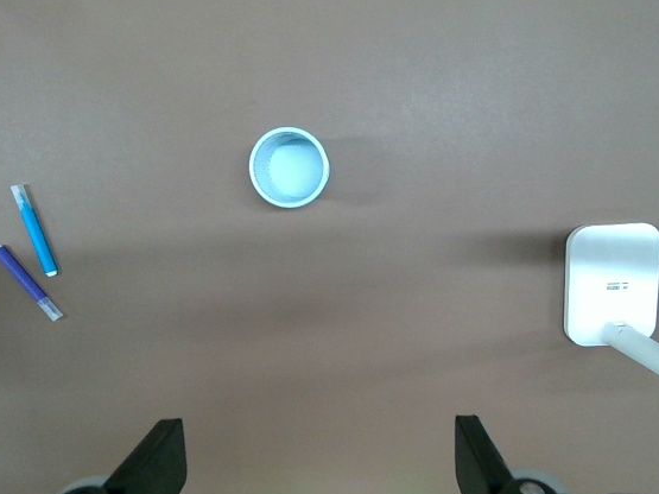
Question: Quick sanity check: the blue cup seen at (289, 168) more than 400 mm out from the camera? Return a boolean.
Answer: True

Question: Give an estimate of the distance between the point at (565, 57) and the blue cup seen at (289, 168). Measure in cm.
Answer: 37.9 cm

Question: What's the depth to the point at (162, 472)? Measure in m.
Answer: 0.132 m

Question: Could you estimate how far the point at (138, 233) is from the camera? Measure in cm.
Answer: 65.4 cm

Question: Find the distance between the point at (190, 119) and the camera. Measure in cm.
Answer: 62.0 cm

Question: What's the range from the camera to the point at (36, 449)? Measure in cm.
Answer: 73.1 cm

